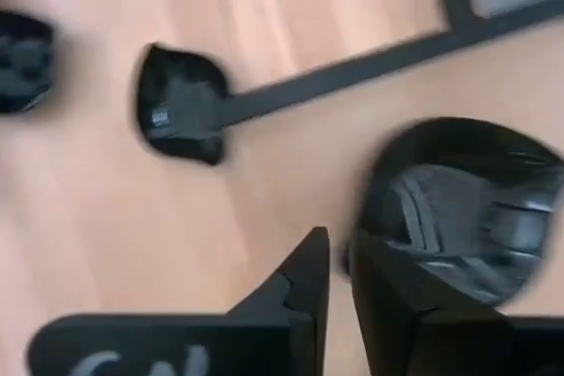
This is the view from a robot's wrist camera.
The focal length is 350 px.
Query: If this photo were cut into a left photo and a right photo, which one, right or left, would the glossy black wavy-edged dish seen at x=183, y=88 mostly be missing from?
Result: Right.
Query: If you covered the left half of this photo with your hand, would most of the larger black squarish bowl seen at x=9, y=65 still be visible?
Result: No.
